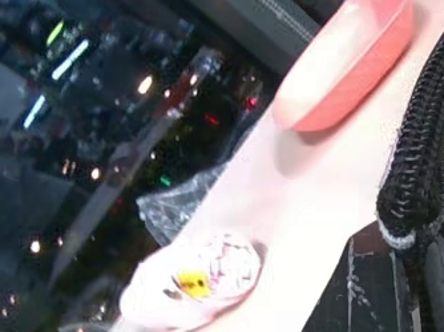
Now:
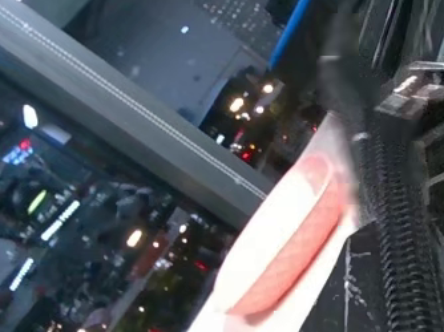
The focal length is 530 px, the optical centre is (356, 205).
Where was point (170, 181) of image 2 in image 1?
[202, 14]
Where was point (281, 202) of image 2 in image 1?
[338, 29]
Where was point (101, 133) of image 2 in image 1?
out of view
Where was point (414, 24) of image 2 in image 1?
out of view
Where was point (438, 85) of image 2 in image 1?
out of view
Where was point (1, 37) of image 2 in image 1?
out of view
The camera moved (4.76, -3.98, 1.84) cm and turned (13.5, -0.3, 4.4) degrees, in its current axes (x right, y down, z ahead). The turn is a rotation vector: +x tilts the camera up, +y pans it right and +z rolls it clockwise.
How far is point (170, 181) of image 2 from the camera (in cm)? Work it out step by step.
In image 1: (202, 14)
Lens distortion: small
With the camera's turn undone = (202, 14) rotated by (-13.5, 0.3, -4.4) degrees = (204, 158)
Disparity in x = 204 - 170 = 34 px
Pixels from centre = 204 - 356 = -152 px
Depth = (focal length * move right - pixels from centre * move ahead) / disparity = (530 * 4.76 - (-152) * 1.84) / 34 = (2522.8 - (-279.68)) / 34 = 2802.48 / 34 = 82.4 cm
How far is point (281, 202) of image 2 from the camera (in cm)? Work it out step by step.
In image 1: (338, 29)
Lens distortion: small
With the camera's turn undone = (338, 29) rotated by (-13.5, 0.3, -4.4) degrees = (333, 161)
Disparity in x = 333 - 281 = 52 px
Pixels from centre = 333 - 356 = -23 px
Depth = (focal length * move right - pixels from centre * move ahead) / disparity = (530 * 4.76 - (-23) * 1.84) / 52 = (2522.8 - (-42.32)) / 52 = 2565.12 / 52 = 49.3 cm
